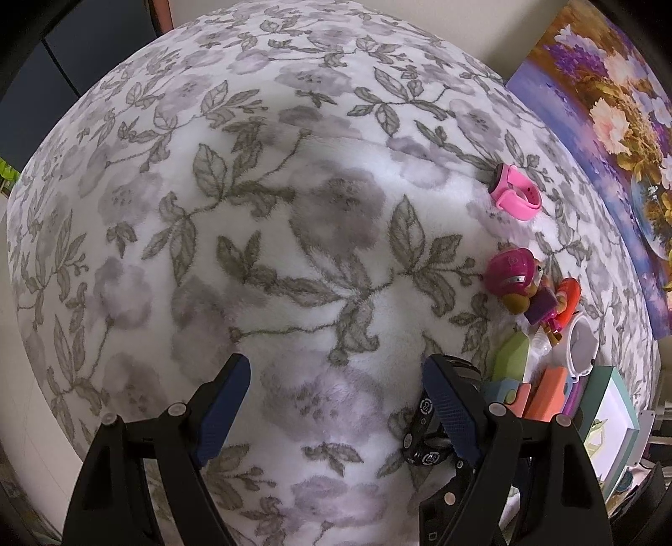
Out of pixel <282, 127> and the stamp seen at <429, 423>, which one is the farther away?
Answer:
pixel <282, 127>
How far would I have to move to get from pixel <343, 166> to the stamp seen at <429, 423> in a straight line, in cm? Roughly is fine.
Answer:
17
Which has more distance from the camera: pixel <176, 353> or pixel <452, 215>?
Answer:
pixel <452, 215>
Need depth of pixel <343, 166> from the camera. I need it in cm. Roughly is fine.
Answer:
16
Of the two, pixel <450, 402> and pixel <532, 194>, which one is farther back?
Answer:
pixel <532, 194>
